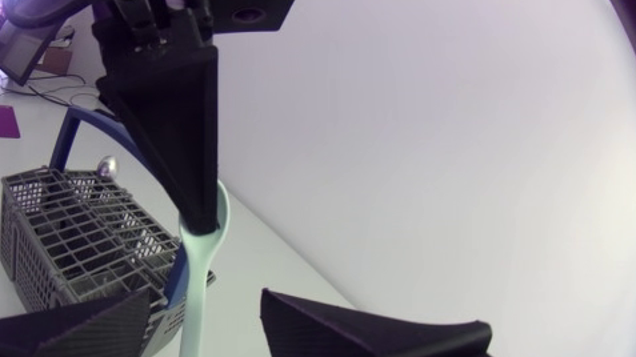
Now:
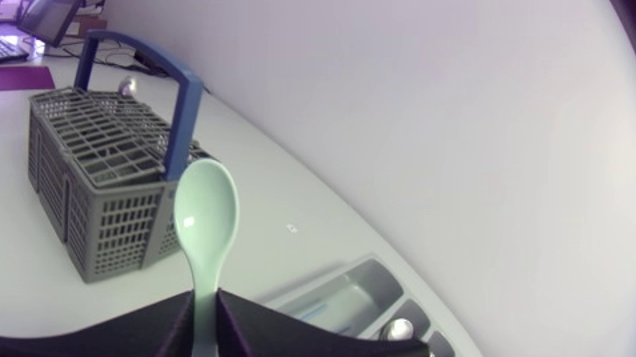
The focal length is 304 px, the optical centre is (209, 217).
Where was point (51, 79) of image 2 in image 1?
[15, 123]
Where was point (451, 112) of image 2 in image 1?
[420, 182]
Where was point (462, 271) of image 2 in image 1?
hidden
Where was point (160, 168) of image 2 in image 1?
[157, 293]
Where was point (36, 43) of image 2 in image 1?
[1, 74]
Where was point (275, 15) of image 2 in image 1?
[248, 69]
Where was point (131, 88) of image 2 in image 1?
[111, 169]
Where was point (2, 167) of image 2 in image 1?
out of view
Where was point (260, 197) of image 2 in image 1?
[231, 272]
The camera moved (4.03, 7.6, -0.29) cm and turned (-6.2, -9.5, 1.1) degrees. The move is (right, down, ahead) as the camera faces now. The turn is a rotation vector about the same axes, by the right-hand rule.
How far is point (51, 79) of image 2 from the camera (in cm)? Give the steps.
In image 1: (15, 123)
Lens distortion: too large to triangulate
Estimated depth ≈ 70.0 cm
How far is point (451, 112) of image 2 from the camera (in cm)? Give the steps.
In image 1: (420, 182)
Lens distortion: too large to triangulate
Estimated depth ≈ 44.3 cm
